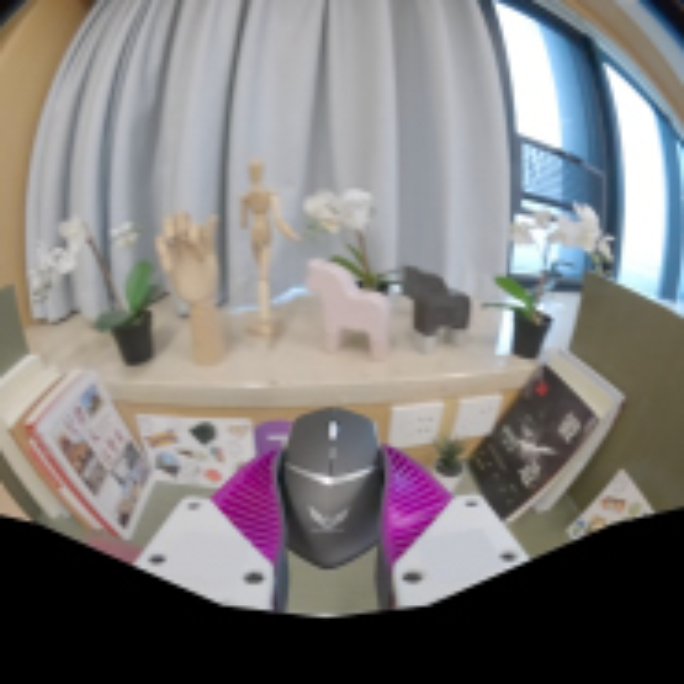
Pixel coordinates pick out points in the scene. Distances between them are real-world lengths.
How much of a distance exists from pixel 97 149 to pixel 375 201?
0.696 meters

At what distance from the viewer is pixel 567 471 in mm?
406

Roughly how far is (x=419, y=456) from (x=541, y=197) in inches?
40.55

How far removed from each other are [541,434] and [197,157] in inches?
34.44

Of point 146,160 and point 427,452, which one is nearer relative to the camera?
point 427,452

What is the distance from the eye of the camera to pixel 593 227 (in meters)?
0.368

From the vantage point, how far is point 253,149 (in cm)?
64.6

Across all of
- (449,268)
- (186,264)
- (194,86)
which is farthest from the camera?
(449,268)

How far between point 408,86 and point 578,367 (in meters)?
0.778

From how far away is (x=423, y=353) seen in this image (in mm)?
565

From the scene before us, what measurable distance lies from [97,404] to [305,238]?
0.642 m

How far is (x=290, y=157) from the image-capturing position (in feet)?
2.269

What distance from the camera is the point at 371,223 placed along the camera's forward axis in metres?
0.727

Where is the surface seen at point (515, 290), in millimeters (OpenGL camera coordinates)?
(320, 91, -528)

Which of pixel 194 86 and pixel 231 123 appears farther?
pixel 231 123

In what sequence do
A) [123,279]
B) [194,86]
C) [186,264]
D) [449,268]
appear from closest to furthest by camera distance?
1. [186,264]
2. [194,86]
3. [123,279]
4. [449,268]

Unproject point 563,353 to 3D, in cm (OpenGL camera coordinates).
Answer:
(41.1, -2.6, -49.5)

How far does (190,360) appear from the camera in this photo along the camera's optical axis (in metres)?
0.519

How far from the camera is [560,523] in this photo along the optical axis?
1.331 ft

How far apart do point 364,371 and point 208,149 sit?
1.959 feet

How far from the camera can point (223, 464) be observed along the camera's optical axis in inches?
19.91

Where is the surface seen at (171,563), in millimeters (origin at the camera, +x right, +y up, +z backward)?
(-44, -61, -62)

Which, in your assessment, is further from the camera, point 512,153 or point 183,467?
point 512,153
